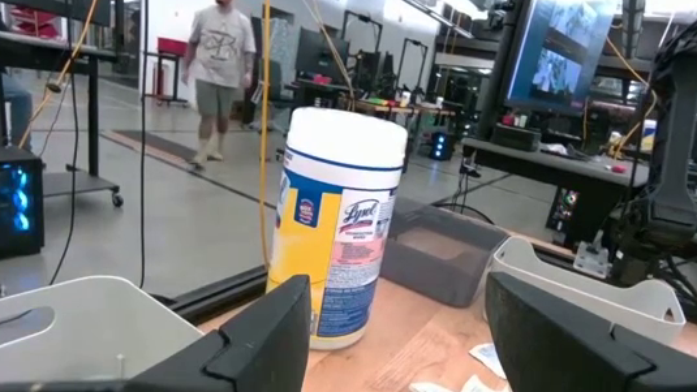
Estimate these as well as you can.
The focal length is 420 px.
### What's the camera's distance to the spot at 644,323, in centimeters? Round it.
40

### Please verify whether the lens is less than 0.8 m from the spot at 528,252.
yes

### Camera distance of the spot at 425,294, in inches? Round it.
21

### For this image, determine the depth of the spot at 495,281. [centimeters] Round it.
10

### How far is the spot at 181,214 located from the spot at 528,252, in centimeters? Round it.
255

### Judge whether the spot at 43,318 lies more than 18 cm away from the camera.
yes

